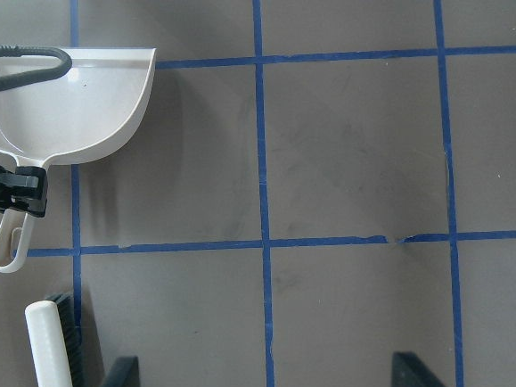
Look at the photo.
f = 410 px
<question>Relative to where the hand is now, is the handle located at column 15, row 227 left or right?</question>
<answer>Left</answer>
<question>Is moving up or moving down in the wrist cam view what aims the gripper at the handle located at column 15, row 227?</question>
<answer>Up</answer>
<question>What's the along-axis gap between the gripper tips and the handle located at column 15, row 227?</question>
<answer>Roughly 269mm</answer>
